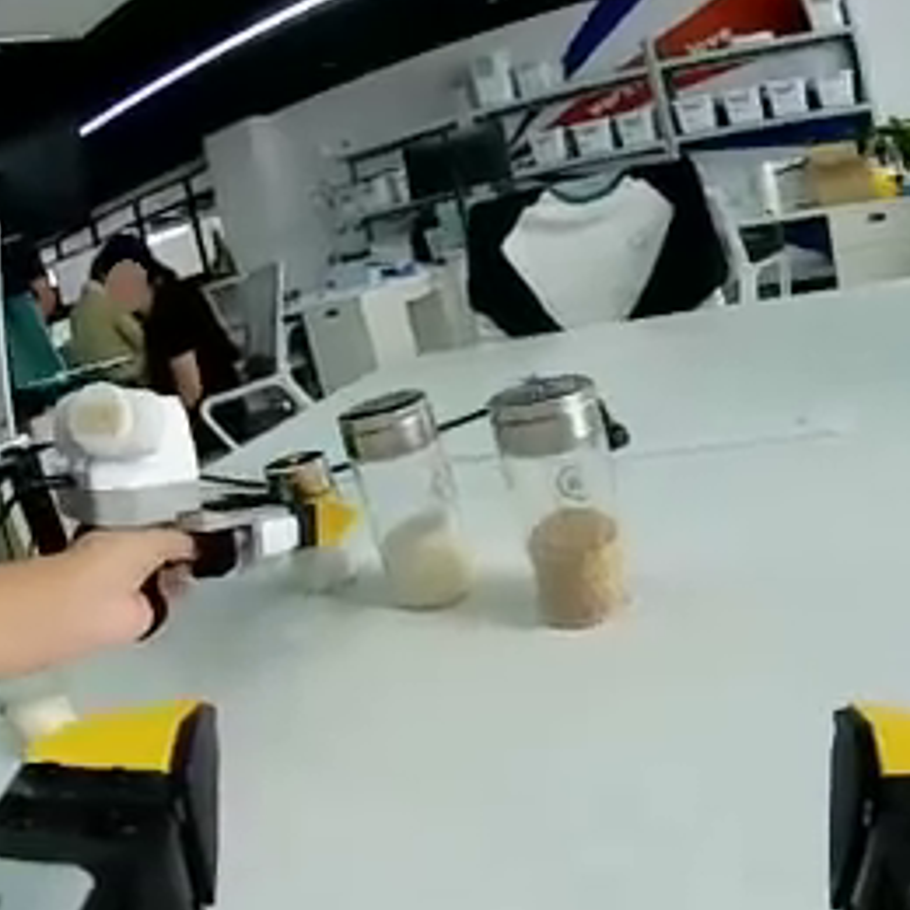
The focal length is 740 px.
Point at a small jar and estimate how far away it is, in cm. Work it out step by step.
Location: (404, 474)
Endpoints: (369, 514), (453, 489)
Size in pixels = √((453 − 369)² + (514 − 489)²) = 88 px
True size ≈ 5.0 cm
Distance from the camera = focal length × true size ÷ size in pixels = 740 × 5.0 ÷ 88 = 42.0 cm
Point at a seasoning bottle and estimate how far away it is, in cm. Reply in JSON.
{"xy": [302, 481], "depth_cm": 45.2}
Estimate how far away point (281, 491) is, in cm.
45.0
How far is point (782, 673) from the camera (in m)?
0.286
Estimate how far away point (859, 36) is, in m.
4.052
